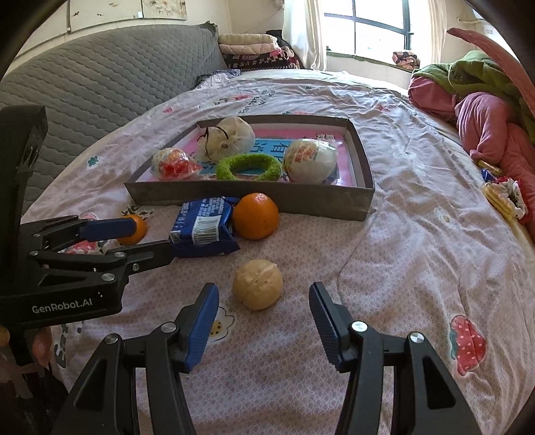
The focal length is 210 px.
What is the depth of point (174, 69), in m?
0.83
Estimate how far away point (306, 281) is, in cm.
14.4
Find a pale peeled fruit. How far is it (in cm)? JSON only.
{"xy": [257, 286], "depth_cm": 12.5}
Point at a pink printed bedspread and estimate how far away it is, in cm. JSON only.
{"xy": [433, 262], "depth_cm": 14.0}
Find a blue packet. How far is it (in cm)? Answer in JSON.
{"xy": [201, 231], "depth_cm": 15.8}
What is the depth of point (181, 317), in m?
0.09
